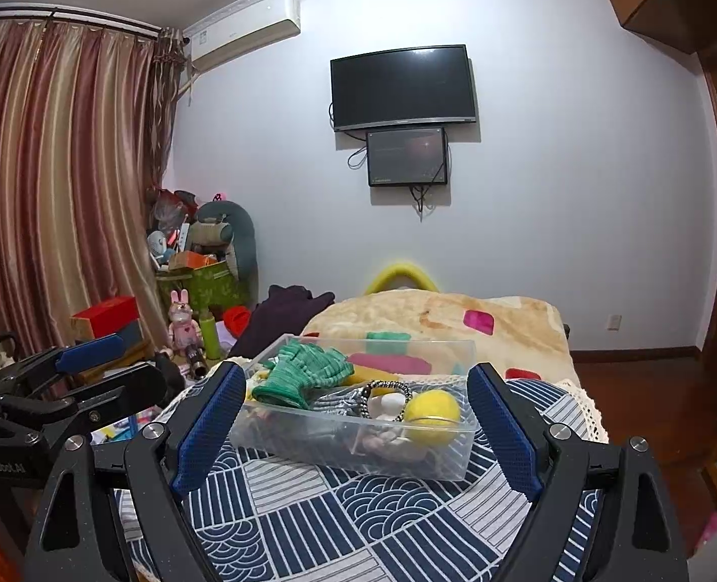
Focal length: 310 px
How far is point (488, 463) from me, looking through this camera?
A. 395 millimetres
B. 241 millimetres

B.

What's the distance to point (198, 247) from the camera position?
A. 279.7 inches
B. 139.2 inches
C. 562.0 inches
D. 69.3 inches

D.

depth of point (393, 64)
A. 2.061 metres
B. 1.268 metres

B.

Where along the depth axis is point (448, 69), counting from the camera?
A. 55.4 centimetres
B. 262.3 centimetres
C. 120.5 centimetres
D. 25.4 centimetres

C.

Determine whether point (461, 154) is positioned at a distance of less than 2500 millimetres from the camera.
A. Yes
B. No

A.

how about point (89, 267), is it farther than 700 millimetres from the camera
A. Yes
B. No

A.

